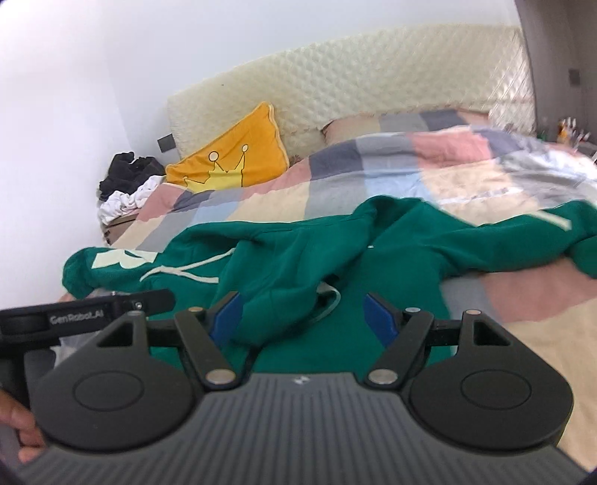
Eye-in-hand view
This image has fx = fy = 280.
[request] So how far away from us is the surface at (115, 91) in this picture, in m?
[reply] 1.296 m
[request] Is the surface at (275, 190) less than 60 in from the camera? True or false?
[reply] true
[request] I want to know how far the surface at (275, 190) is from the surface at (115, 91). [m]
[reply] 1.412 m
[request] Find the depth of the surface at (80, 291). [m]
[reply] 0.568 m
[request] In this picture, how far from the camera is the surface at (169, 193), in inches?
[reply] 40.3 in
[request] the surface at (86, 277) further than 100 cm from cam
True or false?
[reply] false
